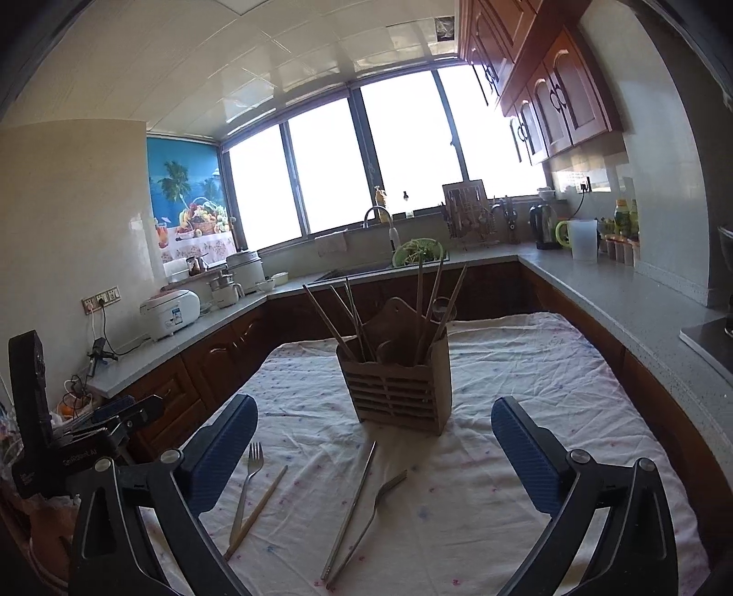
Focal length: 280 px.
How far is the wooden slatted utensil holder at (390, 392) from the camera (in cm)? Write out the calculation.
Actual span ≈ 18.7 cm
Edges: (388, 299), (398, 425)
Span in pixels = √((398 - 388)² + (425 - 299)²) = 126 px
Distance = focal length × actual span / span in pixels = 280 × 18.7 / 126 = 41.6 cm
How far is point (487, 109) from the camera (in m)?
1.412
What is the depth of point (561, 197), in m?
1.517
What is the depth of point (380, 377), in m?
0.383
